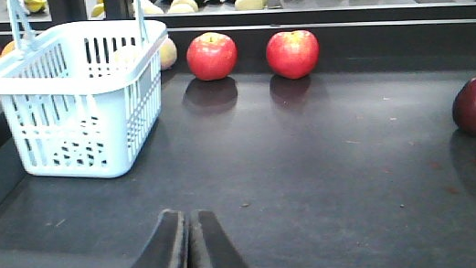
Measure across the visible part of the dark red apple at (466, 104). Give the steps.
Physical size ≈ 6.9 cm
Opposite edges: (466, 83), (466, 133)
Size in the image = 133 - 83 = 50 px
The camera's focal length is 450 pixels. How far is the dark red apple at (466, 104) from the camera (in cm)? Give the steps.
Distance = focal length · physical size / size in the image = 450 · 6.9 / 50 = 62.1 cm
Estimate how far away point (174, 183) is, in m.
0.596
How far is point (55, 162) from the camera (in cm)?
61.8
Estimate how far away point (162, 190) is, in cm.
58.4
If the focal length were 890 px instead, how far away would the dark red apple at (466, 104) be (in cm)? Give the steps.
Distance = focal length · physical size / size in the image = 890 · 6.9 / 50 = 122.8 cm
